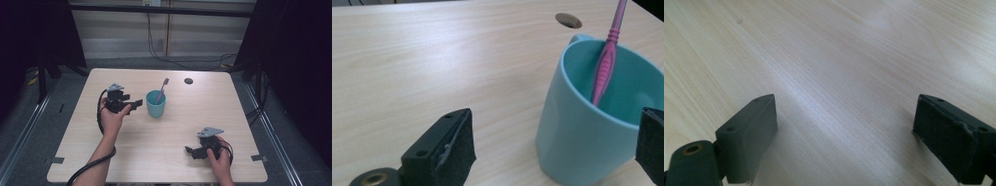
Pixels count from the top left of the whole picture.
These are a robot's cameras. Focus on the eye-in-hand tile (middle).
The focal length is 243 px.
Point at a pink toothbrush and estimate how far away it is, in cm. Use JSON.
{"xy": [610, 47], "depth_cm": 18.2}
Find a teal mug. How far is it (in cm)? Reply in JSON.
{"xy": [585, 135], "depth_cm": 15.0}
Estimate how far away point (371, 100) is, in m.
0.22
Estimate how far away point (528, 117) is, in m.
0.25
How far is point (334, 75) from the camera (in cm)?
22.9
